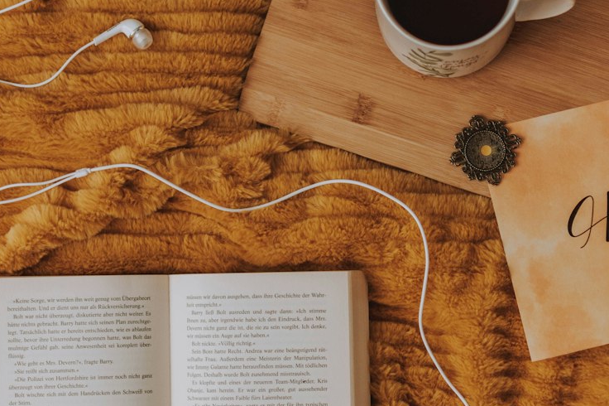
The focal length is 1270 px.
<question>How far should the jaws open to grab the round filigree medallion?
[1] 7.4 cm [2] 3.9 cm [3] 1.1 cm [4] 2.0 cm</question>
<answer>2</answer>
